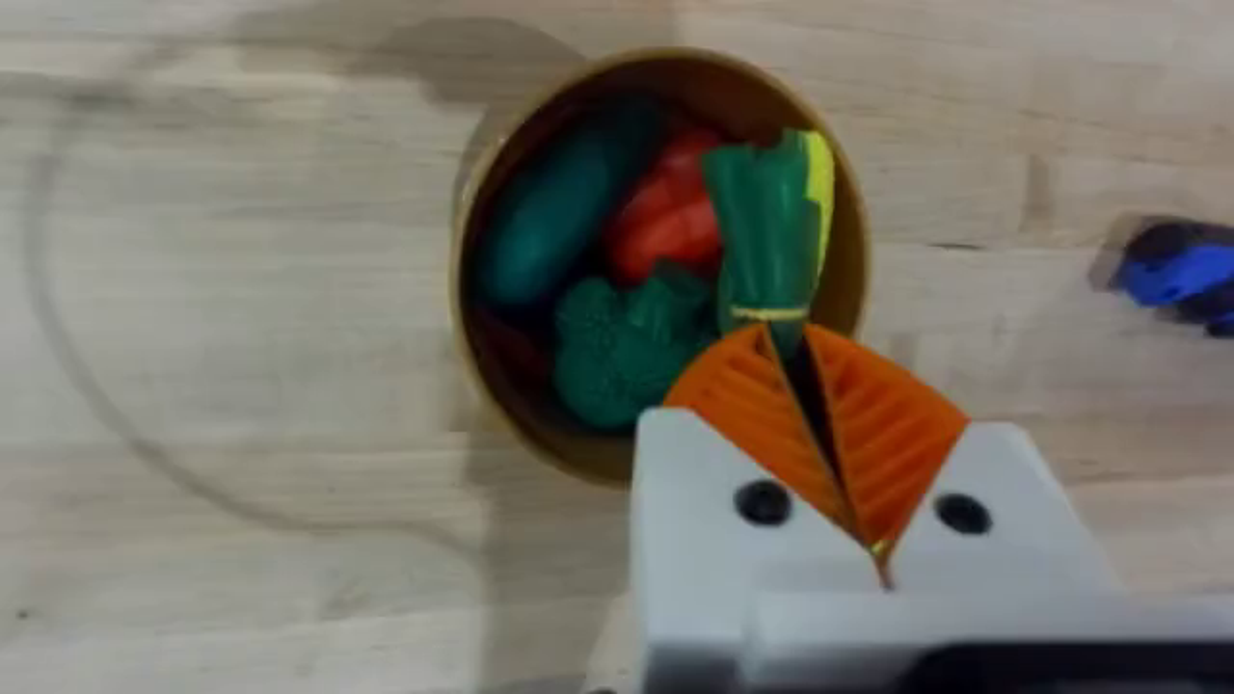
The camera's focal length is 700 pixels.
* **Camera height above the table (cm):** 30.3
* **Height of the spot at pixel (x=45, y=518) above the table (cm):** 0.0
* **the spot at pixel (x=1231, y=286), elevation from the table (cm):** 3.6
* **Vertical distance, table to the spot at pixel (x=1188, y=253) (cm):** 3.3
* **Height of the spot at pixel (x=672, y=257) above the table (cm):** 6.5
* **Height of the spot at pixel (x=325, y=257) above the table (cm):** 0.0
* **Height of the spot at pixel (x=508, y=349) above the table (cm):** 5.8
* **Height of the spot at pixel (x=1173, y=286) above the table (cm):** 3.3
